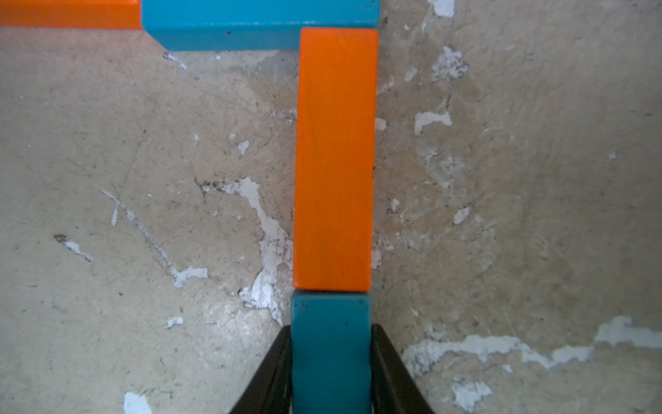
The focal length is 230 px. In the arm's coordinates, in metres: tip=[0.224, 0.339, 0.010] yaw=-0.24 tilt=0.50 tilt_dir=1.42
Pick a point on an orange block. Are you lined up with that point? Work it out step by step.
Orange block: at (335, 157)
Spot straight below the gripper: (330, 339)
Offset right in the image ≈ 0.002 m
Offset up in the image ≈ 0.067 m
Image right, in the arm's axes = (cos(yaw), sin(yaw)) = (cos(-0.24), sin(-0.24)) = (0.971, -0.238)
Image up, in the arm's axes = (-sin(yaw), cos(yaw)) = (0.238, 0.971)
Move = offset right · image right + offset up · image up = 0.002 · (0.971, -0.238) + 0.067 · (0.238, 0.971) = (0.018, 0.065) m
New position = tip + move = (0.224, 0.339) + (0.018, 0.065) = (0.242, 0.404) m
Distance to move = √(0.018² + 0.065²) = 0.067 m
Lined up (within 0.02 m)? 0.067 ≥ 0.02, so no
